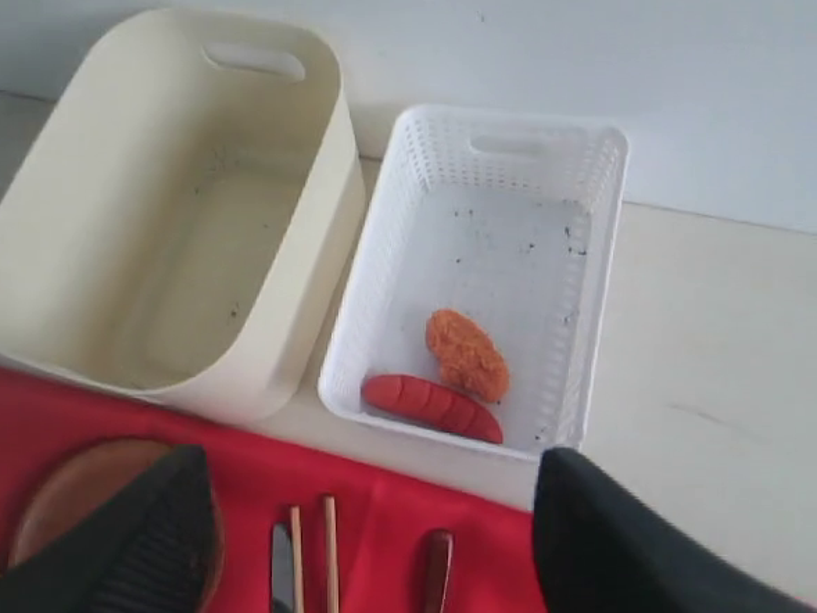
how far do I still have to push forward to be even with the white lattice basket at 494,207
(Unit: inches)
15.5 in
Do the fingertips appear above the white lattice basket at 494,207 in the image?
no
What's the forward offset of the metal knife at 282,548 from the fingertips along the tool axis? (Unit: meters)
0.258 m
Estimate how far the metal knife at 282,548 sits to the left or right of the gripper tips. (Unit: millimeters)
55 mm left
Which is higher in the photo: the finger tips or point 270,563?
the finger tips
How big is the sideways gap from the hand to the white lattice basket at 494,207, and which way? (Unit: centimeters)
9.4 cm right
